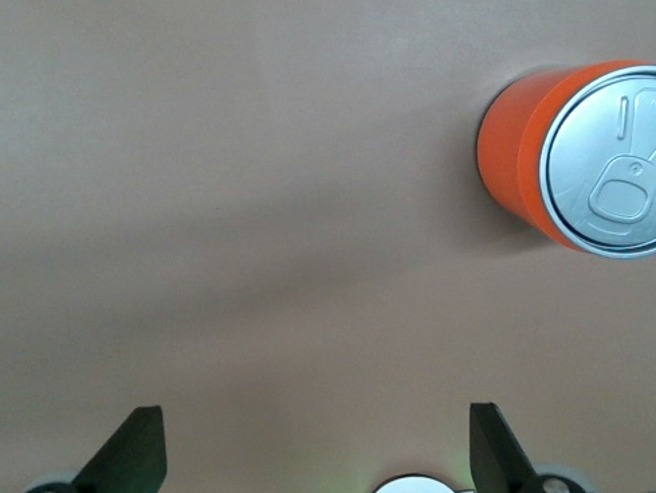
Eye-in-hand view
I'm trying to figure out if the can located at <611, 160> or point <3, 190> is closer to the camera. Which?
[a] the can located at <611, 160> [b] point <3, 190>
a
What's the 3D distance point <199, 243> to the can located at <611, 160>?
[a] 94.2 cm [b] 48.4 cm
b
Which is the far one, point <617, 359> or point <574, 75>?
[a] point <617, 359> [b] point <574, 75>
a
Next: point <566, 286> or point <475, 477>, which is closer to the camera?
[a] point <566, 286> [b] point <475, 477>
b
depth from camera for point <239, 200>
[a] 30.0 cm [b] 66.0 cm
b
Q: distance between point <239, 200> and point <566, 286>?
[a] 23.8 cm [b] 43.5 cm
b
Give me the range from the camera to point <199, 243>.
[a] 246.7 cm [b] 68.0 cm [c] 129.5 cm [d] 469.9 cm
b
